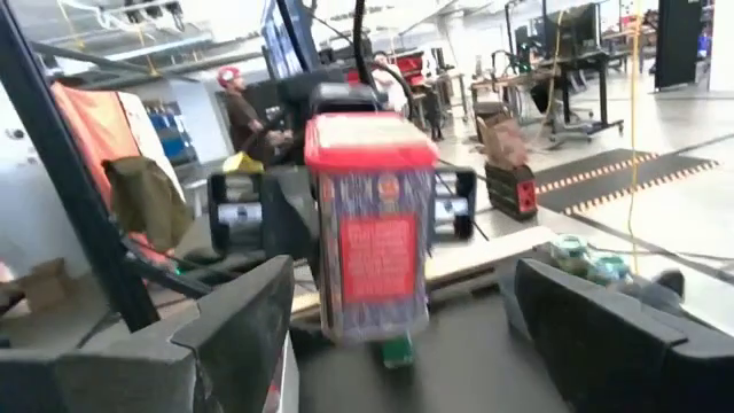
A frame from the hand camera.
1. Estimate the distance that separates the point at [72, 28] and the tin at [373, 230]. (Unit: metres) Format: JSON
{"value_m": 5.58}
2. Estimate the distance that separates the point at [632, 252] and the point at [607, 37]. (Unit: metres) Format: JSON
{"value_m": 3.51}
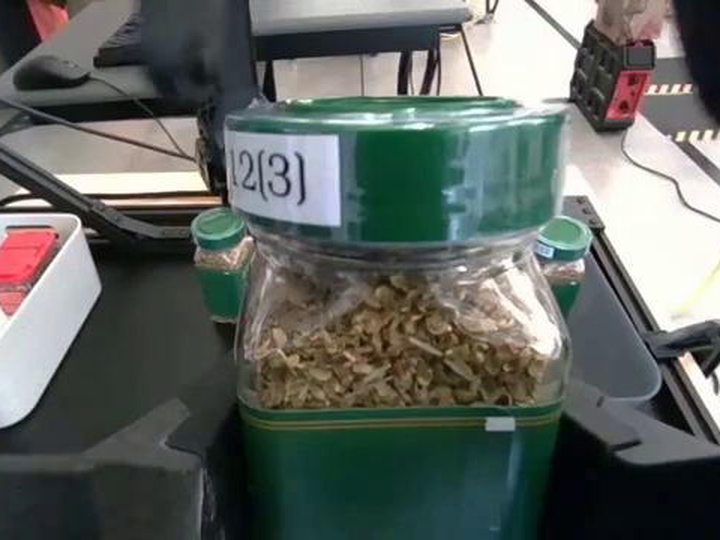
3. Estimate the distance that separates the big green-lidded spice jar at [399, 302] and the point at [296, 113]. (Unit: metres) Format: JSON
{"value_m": 0.03}
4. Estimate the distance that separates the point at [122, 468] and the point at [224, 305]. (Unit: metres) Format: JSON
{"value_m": 0.42}
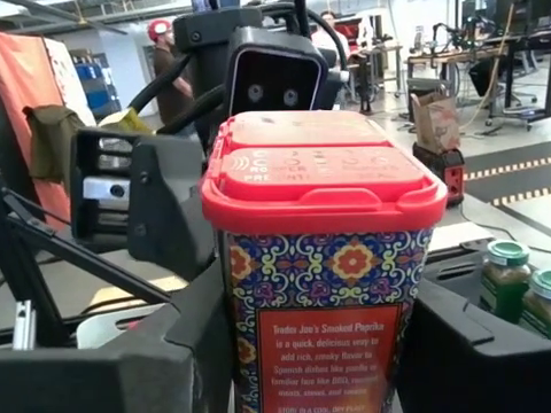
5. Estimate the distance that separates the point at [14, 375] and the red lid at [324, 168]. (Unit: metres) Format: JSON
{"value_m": 0.06}
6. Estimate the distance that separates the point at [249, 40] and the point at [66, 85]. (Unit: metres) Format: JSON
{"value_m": 4.29}
